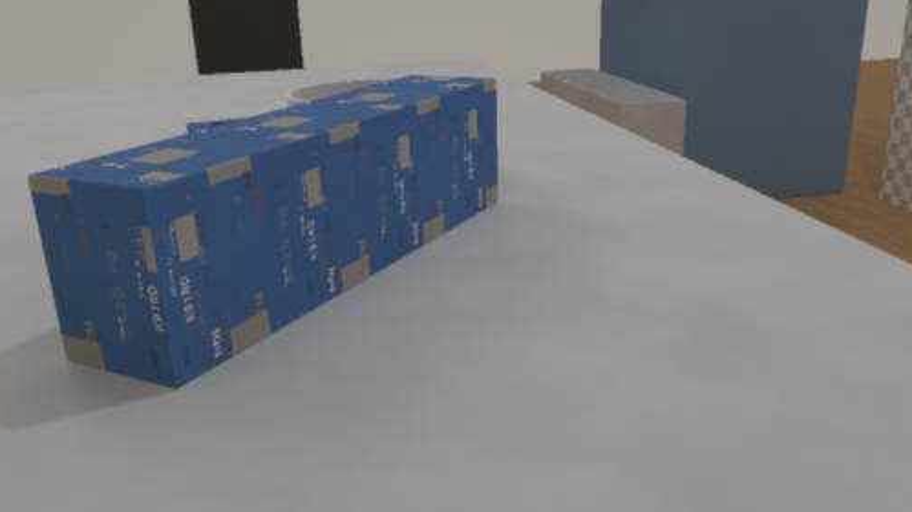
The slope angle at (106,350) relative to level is 90 deg.
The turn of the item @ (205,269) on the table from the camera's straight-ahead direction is 29 deg.
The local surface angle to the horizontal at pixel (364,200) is 90 deg.
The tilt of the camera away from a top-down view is 71 deg.
